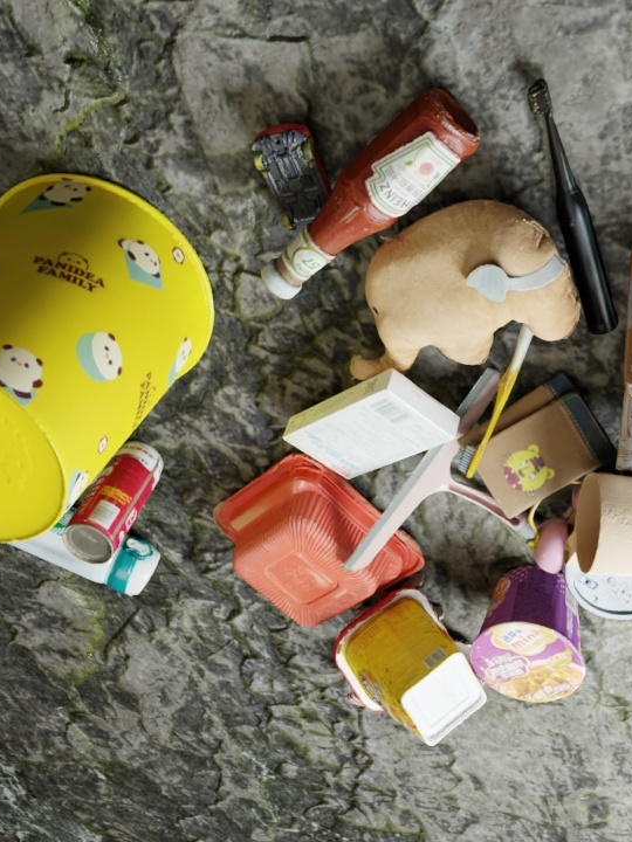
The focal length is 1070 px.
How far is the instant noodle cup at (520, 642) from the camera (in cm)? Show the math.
Edge pixels: (527, 565), (527, 702)
Real size across the view ≈ 13.6 cm
Size in the image = 702 - 565 = 137 px
Depth = focal length × real size / size in the image = 1070 × 13.6 / 137 = 106.2 cm
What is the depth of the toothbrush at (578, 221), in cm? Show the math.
Edge pixels: (536, 79), (605, 334)
Real size across the view ≈ 20.4 cm
Size in the image = √((605 - 536)² + (334 - 79)²) = 264 px
Depth = focal length × real size / size in the image = 1070 × 20.4 / 264 = 82.7 cm
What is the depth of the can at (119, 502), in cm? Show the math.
Edge pixels: (148, 445), (79, 559)
Real size across the view ≈ 13.4 cm
Size in the image = √((148 - 79)² + (559 - 445)²) = 133 px
Depth = focal length × real size / size in the image = 1070 × 13.4 / 133 = 107.8 cm
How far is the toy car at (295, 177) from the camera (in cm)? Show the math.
Edge pixels: (266, 129), (313, 219)
Real size across the view ≈ 8.2 cm
Size in the image = √((313 - 266)² + (219 - 129)²) = 102 px
Depth = focal length × real size / size in the image = 1070 × 8.2 / 102 = 86.0 cm
